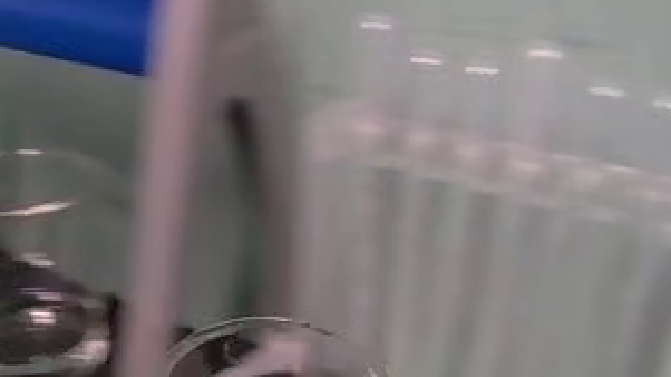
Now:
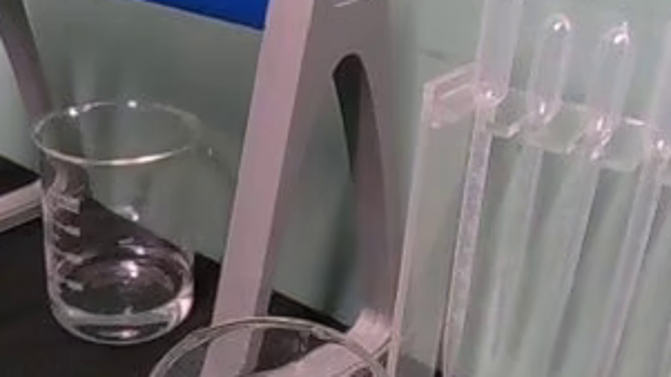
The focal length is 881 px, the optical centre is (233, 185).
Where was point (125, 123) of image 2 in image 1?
[29, 173]
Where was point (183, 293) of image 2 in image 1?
[98, 335]
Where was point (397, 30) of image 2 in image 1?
[284, 69]
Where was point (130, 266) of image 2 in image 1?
[42, 313]
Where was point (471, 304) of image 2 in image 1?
[373, 326]
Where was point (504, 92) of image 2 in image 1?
[388, 124]
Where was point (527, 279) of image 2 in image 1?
[422, 299]
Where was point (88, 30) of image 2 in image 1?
out of view
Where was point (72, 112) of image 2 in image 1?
out of view
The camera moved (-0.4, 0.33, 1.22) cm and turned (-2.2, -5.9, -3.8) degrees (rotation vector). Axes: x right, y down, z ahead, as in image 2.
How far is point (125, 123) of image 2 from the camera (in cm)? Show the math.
Match in image 1: (29, 173)
Lens distortion: small
Without the rotation = (29, 173) rotated by (2.2, 5.9, 3.8) degrees = (125, 129)
Disparity in y = 129 − 123 = 6 px, too small to triangulate
Depth ≈ 52.6 cm
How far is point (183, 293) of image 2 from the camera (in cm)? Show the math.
Match in image 1: (98, 335)
Lens distortion: small
Without the rotation = (98, 335) rotated by (2.2, 5.9, 3.8) degrees = (182, 293)
Disparity in x = 182 − 183 = -1 px, too small to triangulate
Depth ≈ 51.8 cm
